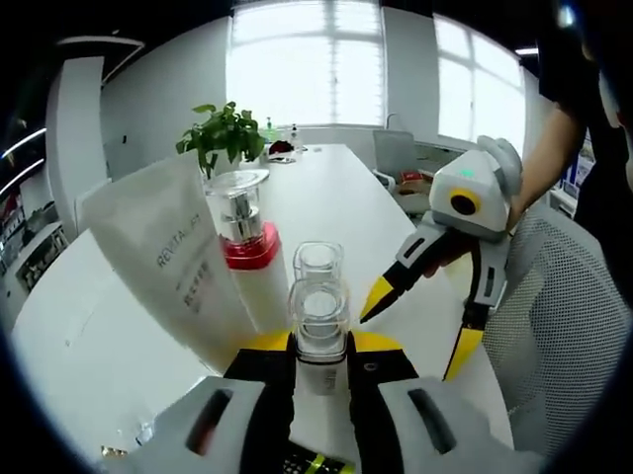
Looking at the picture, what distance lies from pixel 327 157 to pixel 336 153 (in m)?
0.15

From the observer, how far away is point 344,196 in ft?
1.82

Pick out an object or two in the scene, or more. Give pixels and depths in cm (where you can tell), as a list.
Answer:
- clear-capped bottle [319, 320]
- tube [169, 258]: 5.5 cm
- pump bottle [248, 258]: 11.1 cm

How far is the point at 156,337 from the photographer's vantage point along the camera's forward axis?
176 mm

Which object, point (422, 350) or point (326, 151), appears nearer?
point (422, 350)

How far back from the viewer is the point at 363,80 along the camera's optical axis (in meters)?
1.81

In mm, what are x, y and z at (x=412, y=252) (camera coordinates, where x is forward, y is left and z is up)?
(192, -90, -16)

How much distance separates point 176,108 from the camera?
173.2 centimetres

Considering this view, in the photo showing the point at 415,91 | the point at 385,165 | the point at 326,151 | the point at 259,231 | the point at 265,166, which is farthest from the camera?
the point at 415,91

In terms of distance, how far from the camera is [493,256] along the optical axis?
0.14 meters

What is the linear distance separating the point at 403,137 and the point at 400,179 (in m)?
0.40

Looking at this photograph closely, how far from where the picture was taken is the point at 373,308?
0.19m

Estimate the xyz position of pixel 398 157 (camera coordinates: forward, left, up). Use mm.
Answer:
(1615, -657, 676)

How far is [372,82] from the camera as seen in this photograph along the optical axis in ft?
5.96

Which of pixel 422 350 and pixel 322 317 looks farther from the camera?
pixel 422 350

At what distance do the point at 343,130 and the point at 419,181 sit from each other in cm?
101.0

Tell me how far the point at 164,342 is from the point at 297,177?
0.66 meters

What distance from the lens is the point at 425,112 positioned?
191.8 cm
